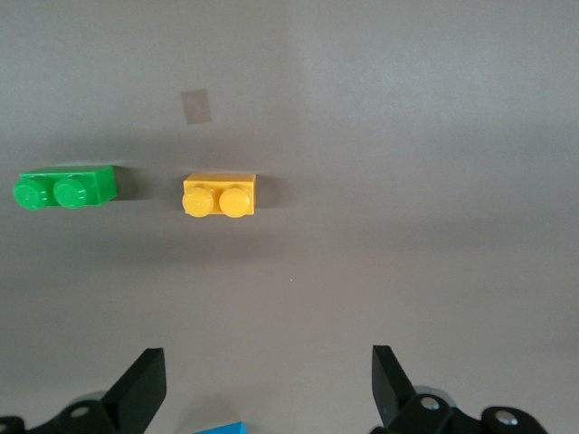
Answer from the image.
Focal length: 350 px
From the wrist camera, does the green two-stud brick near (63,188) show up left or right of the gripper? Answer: Left.
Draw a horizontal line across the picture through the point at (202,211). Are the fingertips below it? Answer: Yes.
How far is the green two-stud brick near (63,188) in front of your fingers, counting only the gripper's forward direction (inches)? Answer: 5.1 inches.
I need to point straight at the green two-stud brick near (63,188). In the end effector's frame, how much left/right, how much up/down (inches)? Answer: Left: 7.0 inches, up: 3.1 inches.
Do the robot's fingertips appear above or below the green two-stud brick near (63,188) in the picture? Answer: Below.
